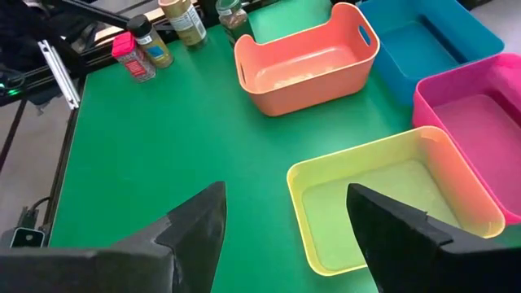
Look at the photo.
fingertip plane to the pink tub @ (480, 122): 25 centimetres.
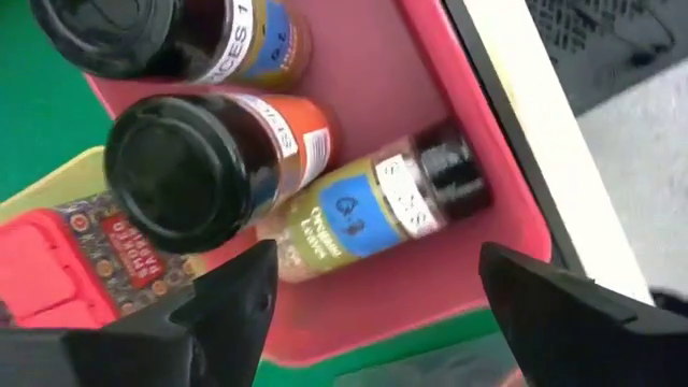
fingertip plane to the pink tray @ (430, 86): 8 centimetres.
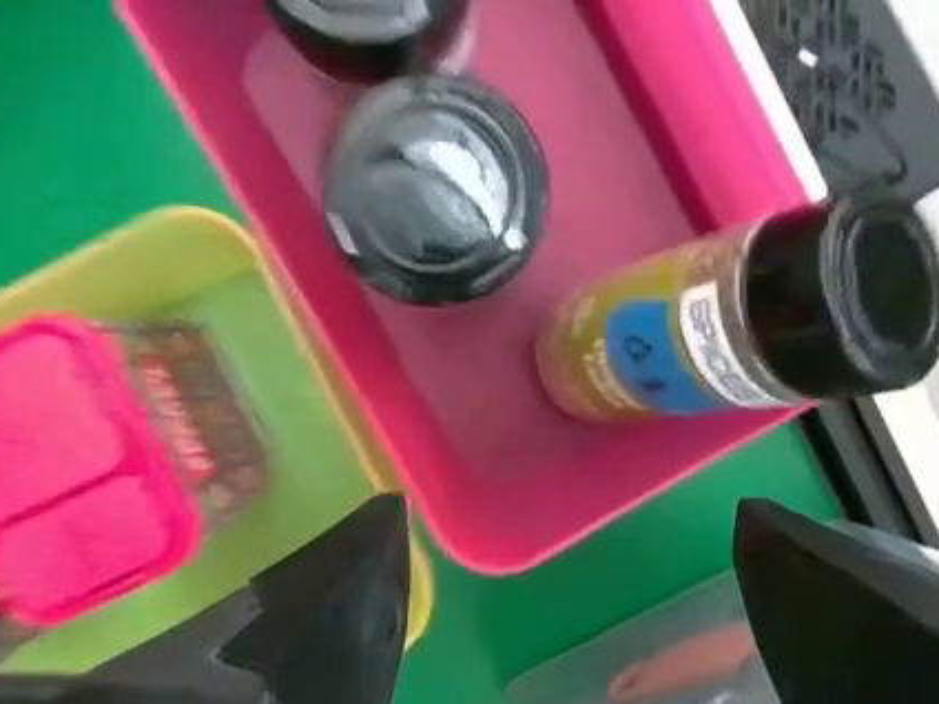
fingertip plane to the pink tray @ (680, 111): 14 centimetres.
